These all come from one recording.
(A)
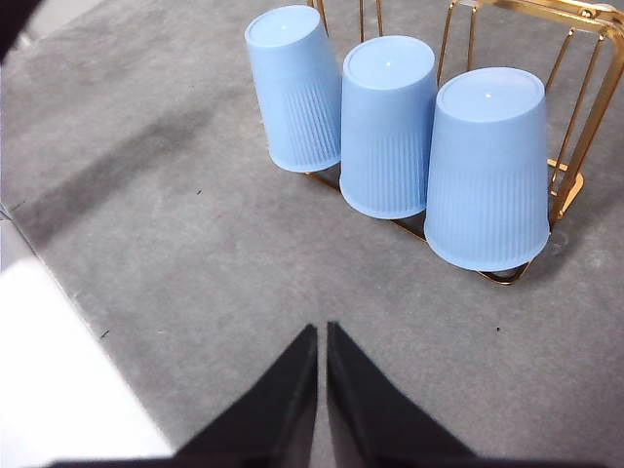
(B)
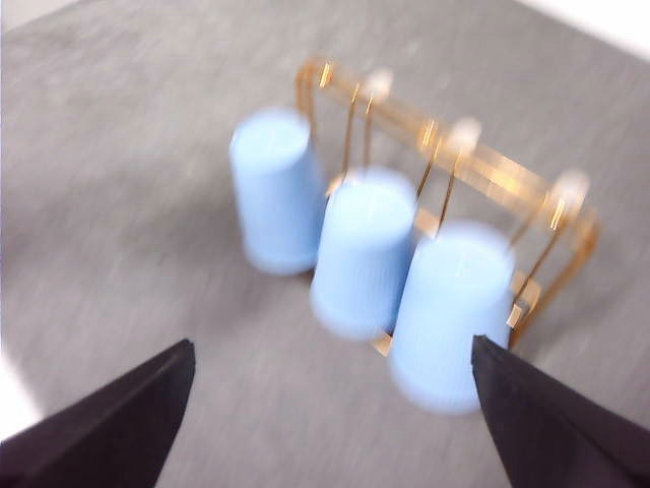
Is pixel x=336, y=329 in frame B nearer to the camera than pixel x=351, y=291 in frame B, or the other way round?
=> pixel x=351, y=291 in frame B
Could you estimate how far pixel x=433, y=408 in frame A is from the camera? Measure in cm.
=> 29.4
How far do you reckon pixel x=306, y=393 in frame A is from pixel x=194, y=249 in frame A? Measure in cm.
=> 33.3
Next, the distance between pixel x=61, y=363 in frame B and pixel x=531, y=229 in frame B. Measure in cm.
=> 44.6
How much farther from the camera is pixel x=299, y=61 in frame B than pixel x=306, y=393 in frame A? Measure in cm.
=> 51.0
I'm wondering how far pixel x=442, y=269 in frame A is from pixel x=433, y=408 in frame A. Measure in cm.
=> 10.5
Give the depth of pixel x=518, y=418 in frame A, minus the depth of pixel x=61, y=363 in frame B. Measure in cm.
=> -11.0
